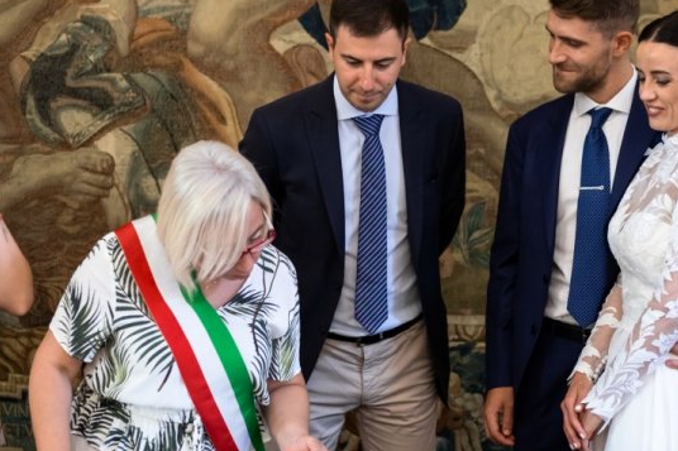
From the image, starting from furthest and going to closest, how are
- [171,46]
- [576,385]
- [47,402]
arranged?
1. [171,46]
2. [576,385]
3. [47,402]

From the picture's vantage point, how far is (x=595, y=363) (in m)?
3.72

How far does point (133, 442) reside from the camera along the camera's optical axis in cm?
316

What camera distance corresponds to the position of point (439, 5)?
5569 millimetres

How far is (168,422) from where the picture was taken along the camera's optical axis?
3182 millimetres

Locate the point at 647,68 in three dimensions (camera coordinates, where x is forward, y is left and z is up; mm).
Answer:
(3599, -899, 459)

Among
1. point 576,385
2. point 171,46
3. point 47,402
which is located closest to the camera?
point 47,402

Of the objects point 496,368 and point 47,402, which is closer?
point 47,402

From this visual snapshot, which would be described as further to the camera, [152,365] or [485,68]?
[485,68]

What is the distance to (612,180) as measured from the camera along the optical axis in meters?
3.96

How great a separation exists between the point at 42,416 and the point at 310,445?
69 cm

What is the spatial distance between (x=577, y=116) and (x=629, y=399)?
1.05m

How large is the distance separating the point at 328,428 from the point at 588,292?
109cm

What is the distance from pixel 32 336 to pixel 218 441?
2612 millimetres

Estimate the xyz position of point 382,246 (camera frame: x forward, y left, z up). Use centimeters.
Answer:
(422, -15, -7)

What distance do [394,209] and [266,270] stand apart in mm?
1002

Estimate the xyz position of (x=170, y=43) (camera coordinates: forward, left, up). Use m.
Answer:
(5.54, 0.77, 0.83)

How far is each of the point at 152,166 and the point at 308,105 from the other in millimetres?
1511

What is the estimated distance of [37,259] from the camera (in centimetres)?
557

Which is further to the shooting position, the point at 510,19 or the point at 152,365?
the point at 510,19

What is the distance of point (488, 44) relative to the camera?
18.3 ft

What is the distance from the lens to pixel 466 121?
562 centimetres

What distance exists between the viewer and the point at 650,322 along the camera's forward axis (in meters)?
3.45
